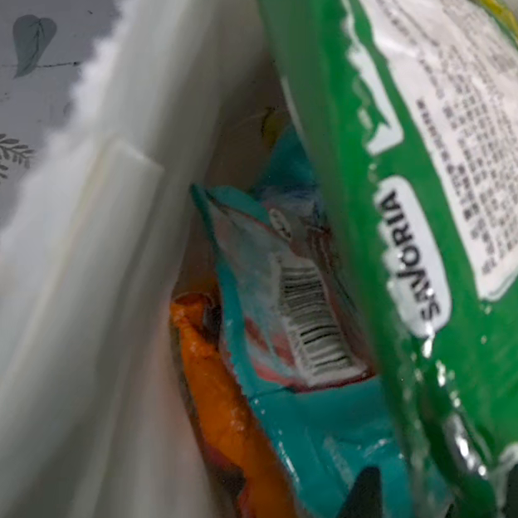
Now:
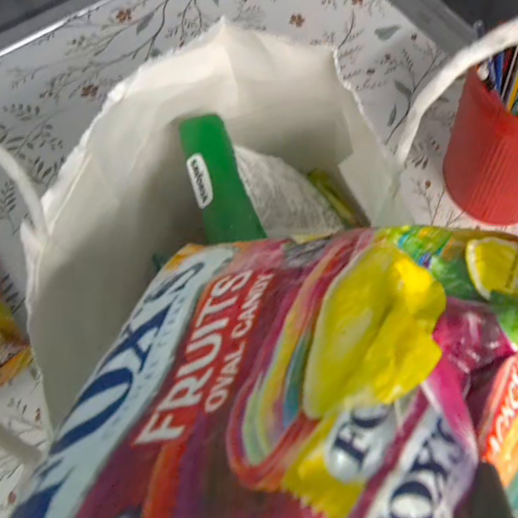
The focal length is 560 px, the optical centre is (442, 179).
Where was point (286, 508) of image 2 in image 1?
moved
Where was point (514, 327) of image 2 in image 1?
moved
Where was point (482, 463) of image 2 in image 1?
moved
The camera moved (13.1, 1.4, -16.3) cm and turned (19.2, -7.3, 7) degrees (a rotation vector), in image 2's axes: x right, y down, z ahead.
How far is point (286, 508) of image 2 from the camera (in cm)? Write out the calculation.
Match in image 1: it moved, so can't triangulate
Depth ≈ 9.0 cm
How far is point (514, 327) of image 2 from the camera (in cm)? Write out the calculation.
Match in image 1: it moved, so can't triangulate
Depth ≈ 10.8 cm
